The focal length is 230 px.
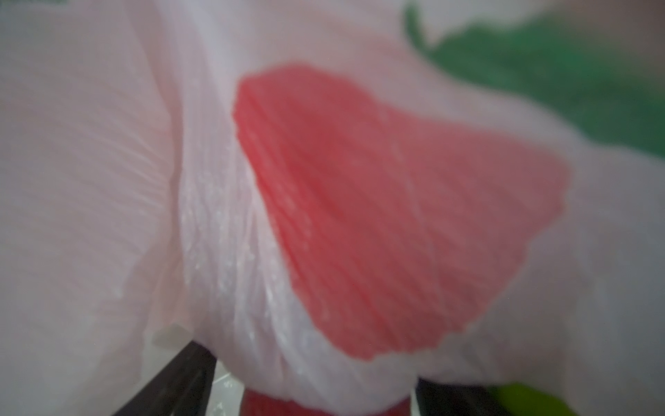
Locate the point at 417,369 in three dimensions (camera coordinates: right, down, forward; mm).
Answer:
(36, 54, 83)

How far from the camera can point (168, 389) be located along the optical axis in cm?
6.5

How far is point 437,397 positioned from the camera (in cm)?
7.6

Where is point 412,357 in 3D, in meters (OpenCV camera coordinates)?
(0.032, 0.048, 0.080)

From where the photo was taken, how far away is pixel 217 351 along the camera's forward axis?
0.078 m

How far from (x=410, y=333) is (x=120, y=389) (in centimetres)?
13.1

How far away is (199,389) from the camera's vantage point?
0.081 m

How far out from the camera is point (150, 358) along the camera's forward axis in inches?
4.22

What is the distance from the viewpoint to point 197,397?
3.13 inches

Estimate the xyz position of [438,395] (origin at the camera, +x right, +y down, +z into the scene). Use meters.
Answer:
(0.039, 0.056, 0.075)

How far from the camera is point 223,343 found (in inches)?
3.01

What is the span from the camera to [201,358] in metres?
0.082

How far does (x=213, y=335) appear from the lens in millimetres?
78
